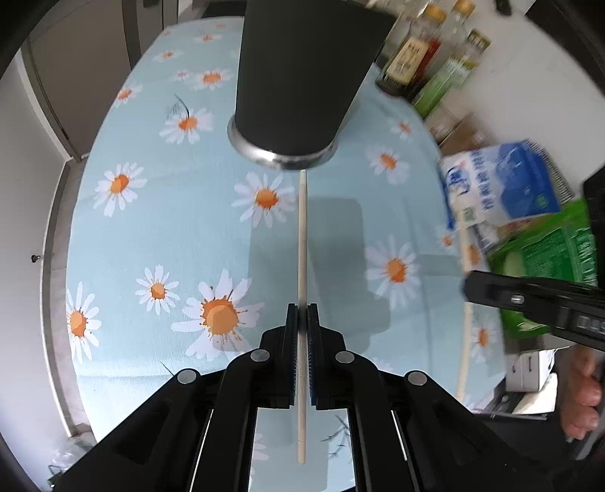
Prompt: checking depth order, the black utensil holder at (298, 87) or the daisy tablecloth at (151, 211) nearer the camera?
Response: The black utensil holder.

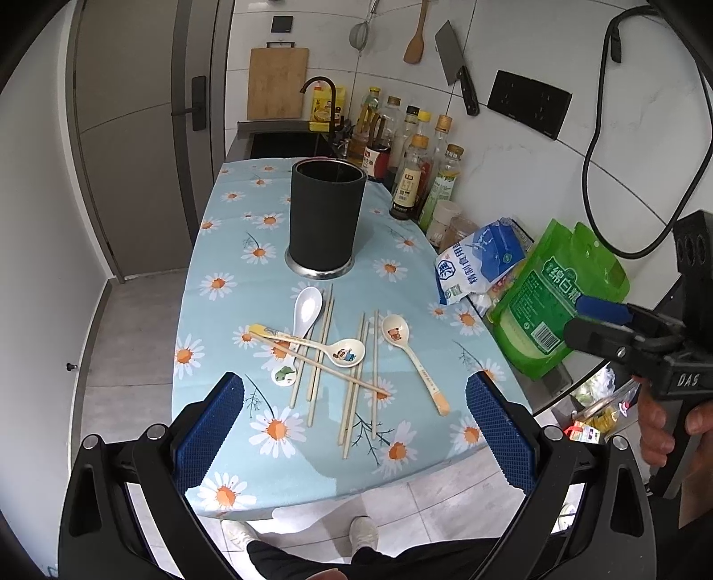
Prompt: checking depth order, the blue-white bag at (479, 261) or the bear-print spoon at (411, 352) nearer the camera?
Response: The bear-print spoon.

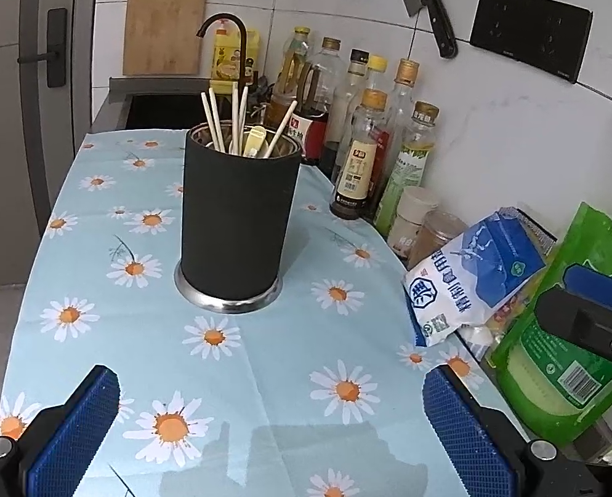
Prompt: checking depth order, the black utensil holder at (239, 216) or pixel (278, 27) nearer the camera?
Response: The black utensil holder at (239, 216).

